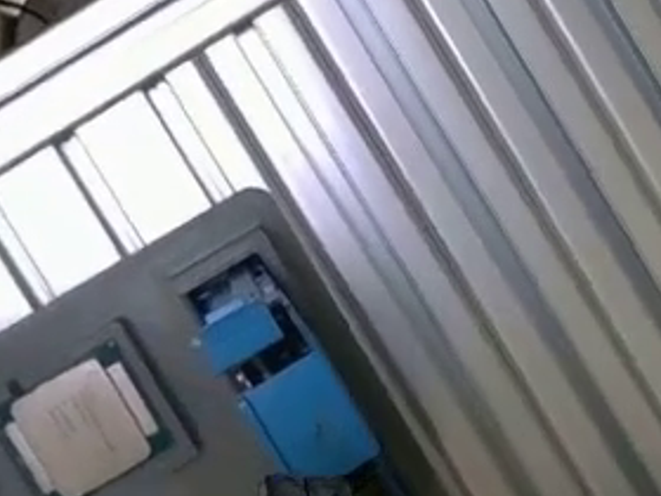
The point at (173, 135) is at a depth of 34.7 centimeters.
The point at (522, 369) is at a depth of 36.4 centimeters.
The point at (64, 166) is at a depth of 34.1 centimeters.
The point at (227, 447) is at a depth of 34.7 centimeters.
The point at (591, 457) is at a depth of 36.8 centimeters.
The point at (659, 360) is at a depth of 36.8 centimeters.
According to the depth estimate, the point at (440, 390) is 36.0 centimeters from the camera.
